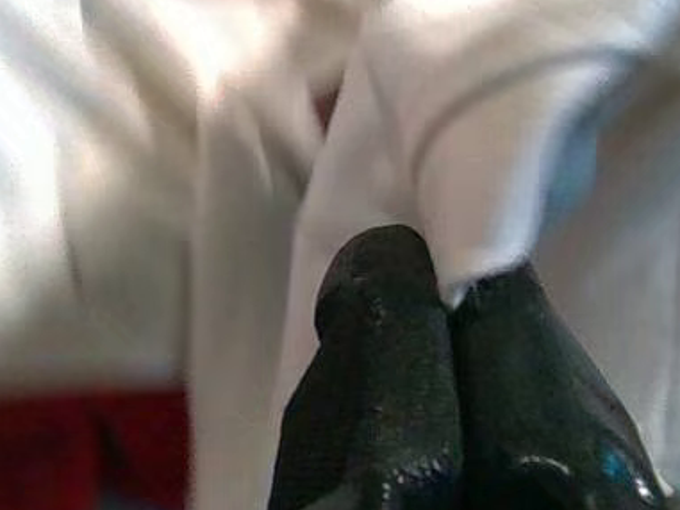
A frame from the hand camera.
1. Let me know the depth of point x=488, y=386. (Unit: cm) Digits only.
6.4
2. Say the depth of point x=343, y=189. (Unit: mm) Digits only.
107
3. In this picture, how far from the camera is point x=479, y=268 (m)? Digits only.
0.072
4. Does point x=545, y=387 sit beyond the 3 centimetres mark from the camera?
Yes.
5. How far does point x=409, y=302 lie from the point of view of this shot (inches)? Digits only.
2.8
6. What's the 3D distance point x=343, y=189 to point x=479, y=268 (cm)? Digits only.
3.9
